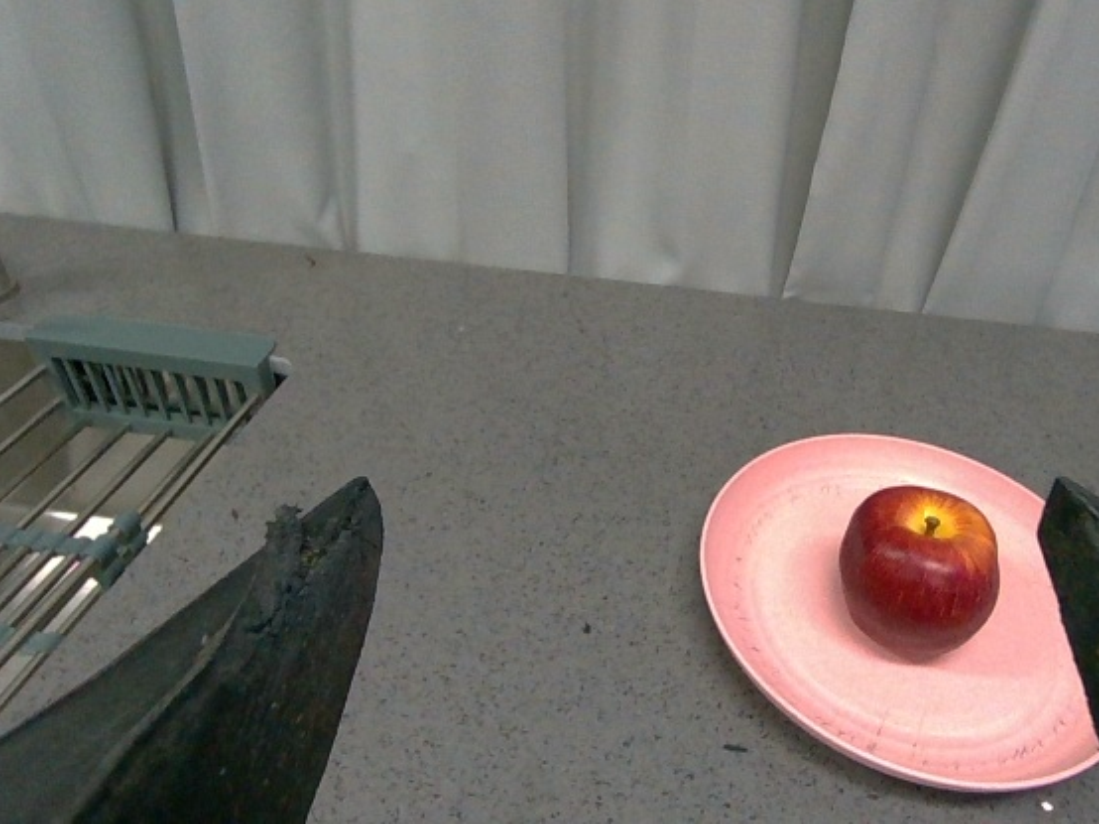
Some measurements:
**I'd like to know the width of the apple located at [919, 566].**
72mm

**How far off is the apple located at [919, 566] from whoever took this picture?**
367mm

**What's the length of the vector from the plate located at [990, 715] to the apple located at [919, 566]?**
87mm

